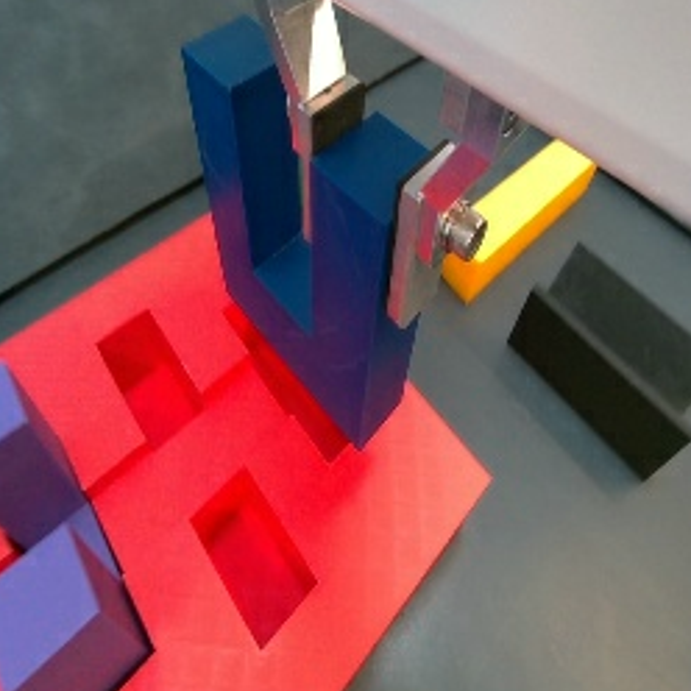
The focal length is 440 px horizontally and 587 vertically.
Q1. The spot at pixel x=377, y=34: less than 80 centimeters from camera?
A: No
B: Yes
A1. B: Yes

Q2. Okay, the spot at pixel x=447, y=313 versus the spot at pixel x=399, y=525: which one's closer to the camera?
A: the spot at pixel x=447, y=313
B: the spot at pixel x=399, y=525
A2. B: the spot at pixel x=399, y=525

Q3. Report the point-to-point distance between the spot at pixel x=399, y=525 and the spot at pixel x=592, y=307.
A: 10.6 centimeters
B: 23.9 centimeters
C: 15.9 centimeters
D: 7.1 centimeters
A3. B: 23.9 centimeters

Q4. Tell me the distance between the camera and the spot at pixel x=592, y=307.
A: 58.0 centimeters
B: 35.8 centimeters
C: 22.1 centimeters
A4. B: 35.8 centimeters

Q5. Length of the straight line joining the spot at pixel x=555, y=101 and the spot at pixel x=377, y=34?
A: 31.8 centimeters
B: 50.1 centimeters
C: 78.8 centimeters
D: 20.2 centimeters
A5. B: 50.1 centimeters

